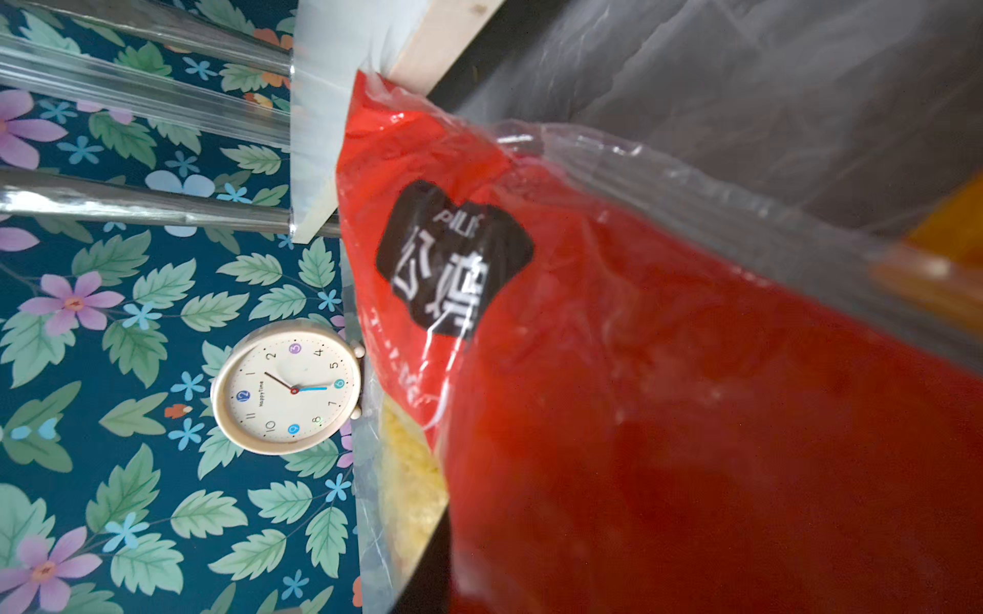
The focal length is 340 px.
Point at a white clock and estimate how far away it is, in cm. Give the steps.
Pixel: (288, 380)
Edge pixels: (281, 454), (290, 320)
Size in the image = √((290 - 281)² + (454 - 320)²) = 134 px
True size ≈ 13.0 cm
Depth = focal length × true size / size in the image = 340 × 13.0 / 134 = 33.0 cm
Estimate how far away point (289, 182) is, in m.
0.544
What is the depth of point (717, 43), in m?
0.094
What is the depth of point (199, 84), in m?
0.463
